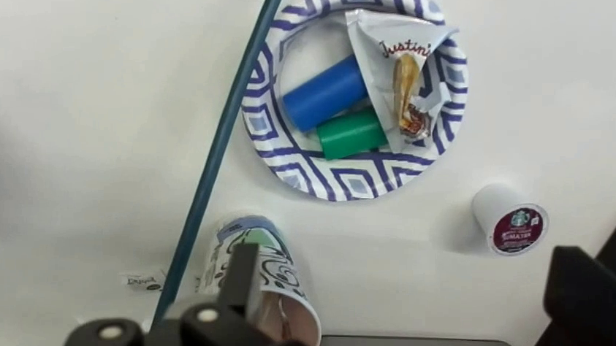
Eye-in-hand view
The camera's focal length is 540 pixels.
Input: Please tell me the depth of the patterned plate near (355, 179) as seen from the camera. [centimetres]
Output: Approx. 38.9 centimeters.
Input: What's the depth to point (587, 145)? [centimetres]
Output: Approx. 43.5 centimeters.
Input: I need the depth offset of the cup near (283, 264) relative to point (180, 333), please. [centimetres]
Output: Approx. 25.0 centimeters.
Input: Looking at this photo, is point (147, 206) farther from the camera than point (400, 323)?
Output: No.
Input: Give the depth of the coffee pod near (508, 223) relative to the camera. [centimetres]
Output: Approx. 40.7 centimeters.
